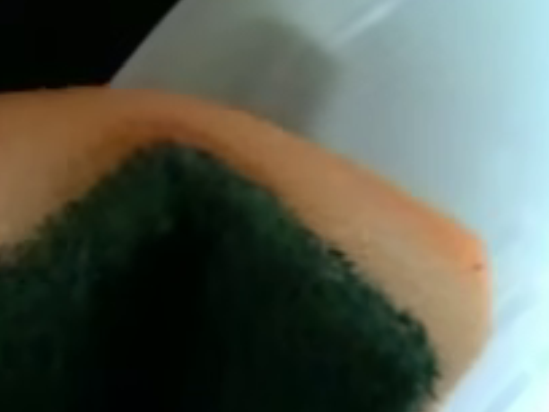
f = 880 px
### Quick one: depth of pixel 501,340?
I'd say 9.6 centimeters.

### Please identify which of pixel 265,152 and pixel 485,84 is nearest the camera.
Pixel 265,152 is closer.

### Which is closer to the camera if you compare pixel 302,60 and pixel 203,281?
Pixel 203,281 is nearer the lens.

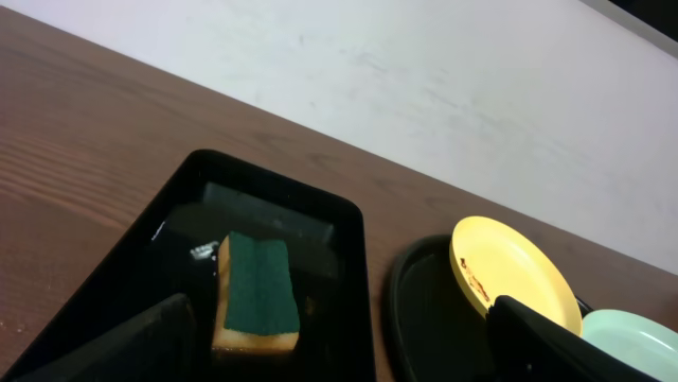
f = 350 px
### Quick one: depth of pixel 182,97?
I'd say 50.6 centimeters.

### Please identify which of pixel 601,246 and pixel 450,128 is nearest the camera.
Pixel 450,128 is closer.

### Which is closer to the camera if you compare pixel 422,124 and pixel 652,194?
Pixel 422,124 is nearer the lens.

